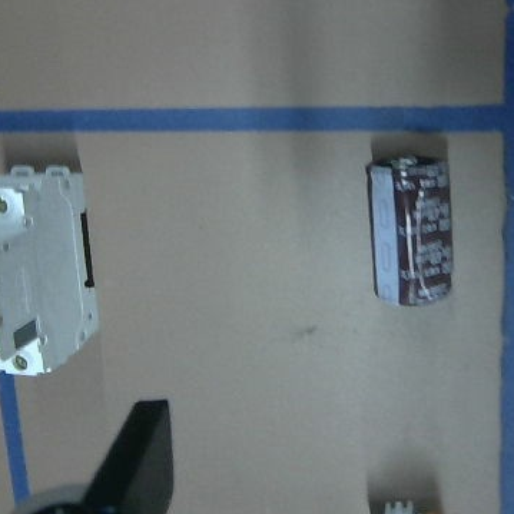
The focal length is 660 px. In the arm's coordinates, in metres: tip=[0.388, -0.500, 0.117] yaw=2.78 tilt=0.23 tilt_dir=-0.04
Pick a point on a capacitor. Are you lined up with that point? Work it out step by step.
Capacitor: at (410, 231)
Going straight down, the gripper lands at: (401, 287)
Offset right in the picture ≈ 0.003 m
Offset up in the picture ≈ 0.023 m
Picture right, in the arm's axes = (cos(yaw), sin(yaw)) = (cos(2.78), sin(2.78)) = (-0.935, 0.354)
Picture up, in the arm's axes = (-sin(yaw), cos(yaw)) = (-0.354, -0.935)
Move = offset right × picture right + offset up × picture up = 0.003 × (-0.935, 0.354) + 0.023 × (-0.354, -0.935) = (-0.011, -0.020) m
New position = tip + move = (0.388, -0.500) + (-0.011, -0.020) = (0.377, -0.520) m
Length of the move = √((-0.011)² + (-0.020)²) = 0.023 m
Lined up (within 0.02 m)? 0.023 ≥ 0.02, so no
